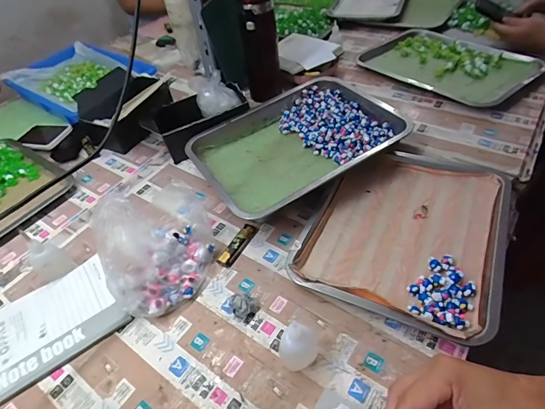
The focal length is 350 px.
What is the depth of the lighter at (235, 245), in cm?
55.3
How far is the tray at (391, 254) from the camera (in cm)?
52.5
